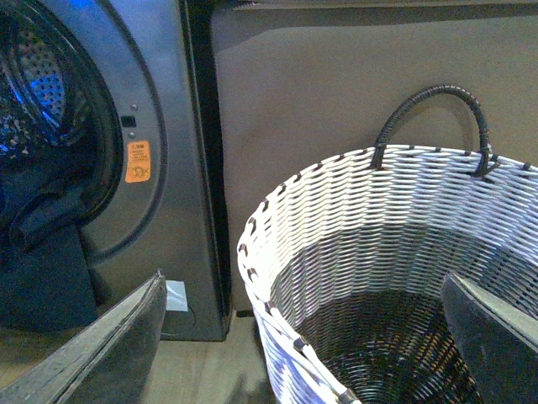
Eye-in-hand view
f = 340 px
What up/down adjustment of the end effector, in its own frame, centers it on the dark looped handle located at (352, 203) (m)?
Down by 0.147 metres.
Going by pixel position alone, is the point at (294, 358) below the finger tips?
Yes.
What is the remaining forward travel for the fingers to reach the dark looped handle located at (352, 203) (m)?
0.308 metres.
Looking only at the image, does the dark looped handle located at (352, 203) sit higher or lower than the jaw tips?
Higher.
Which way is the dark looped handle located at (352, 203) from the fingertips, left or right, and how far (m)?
Right by 0.100 metres.
